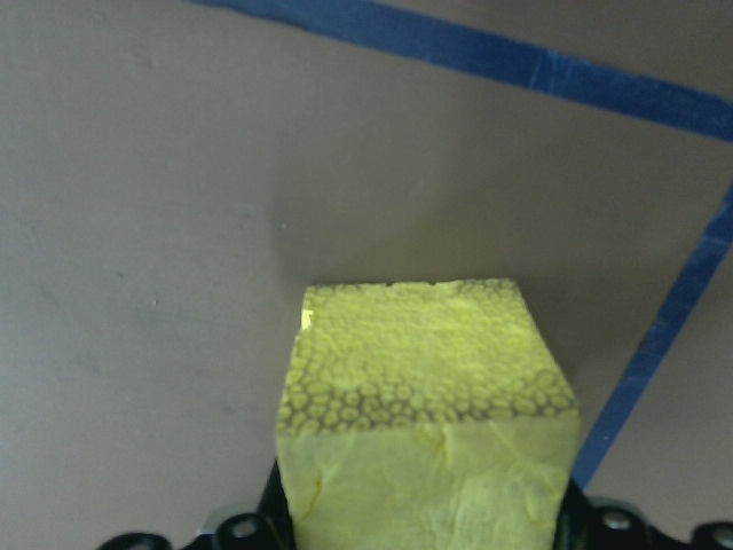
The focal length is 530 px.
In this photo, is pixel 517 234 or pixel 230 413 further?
pixel 230 413

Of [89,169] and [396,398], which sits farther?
[89,169]

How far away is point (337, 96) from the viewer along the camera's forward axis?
130mm

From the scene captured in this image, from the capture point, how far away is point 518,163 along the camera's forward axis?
0.451 feet

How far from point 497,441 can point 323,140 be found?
82 mm

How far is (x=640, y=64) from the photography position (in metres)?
0.127

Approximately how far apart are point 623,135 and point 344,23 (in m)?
0.075

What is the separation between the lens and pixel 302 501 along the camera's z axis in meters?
0.111

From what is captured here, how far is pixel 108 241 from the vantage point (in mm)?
146

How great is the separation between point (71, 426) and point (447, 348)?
134 mm

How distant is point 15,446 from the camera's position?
0.592 feet

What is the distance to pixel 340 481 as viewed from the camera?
0.362ft

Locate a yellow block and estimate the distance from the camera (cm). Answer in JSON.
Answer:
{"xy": [426, 418], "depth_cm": 10.4}

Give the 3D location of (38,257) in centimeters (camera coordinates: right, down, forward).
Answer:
(-9.4, -0.4, 14.8)

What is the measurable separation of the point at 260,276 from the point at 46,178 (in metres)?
0.061

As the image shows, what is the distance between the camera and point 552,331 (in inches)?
6.36

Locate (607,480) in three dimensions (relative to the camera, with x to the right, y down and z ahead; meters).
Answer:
(0.085, 0.076, 0.191)
